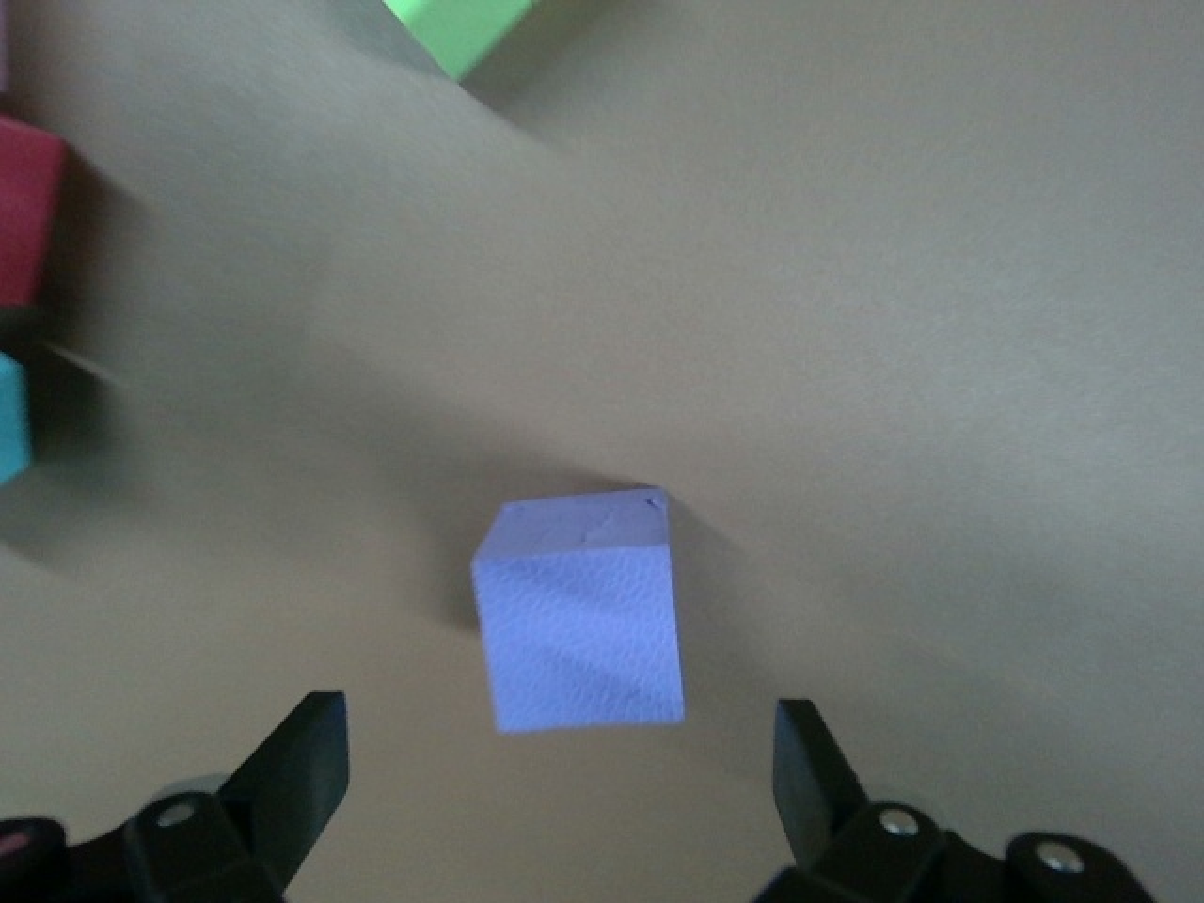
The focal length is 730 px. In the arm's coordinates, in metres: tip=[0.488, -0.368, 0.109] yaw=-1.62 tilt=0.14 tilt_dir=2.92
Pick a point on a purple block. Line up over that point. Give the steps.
Purple block: pixel (580, 610)
Spot straight below the gripper: (577, 632)
Offset right in the picture: about 0.001 m
Offset up in the picture: about 0.007 m
Picture right, in the arm's axes = (cos(yaw), sin(yaw)) = (cos(-1.62), sin(-1.62)) = (-0.049, -0.999)
Picture up, in the arm's axes = (-sin(yaw), cos(yaw)) = (0.999, -0.049)
Move = offset right * picture right + offset up * picture up = 0.001 * (-0.049, -0.999) + 0.007 * (0.999, -0.049) = (0.007, -0.001) m
New position = tip + move = (0.488, -0.368) + (0.007, -0.001) = (0.495, -0.369) m
Distance to move = sqrt(0.007^2 + (-0.001)^2) = 0.007 m
Already lined up (within 0.02 m)? 0.007 < 0.02, so yes
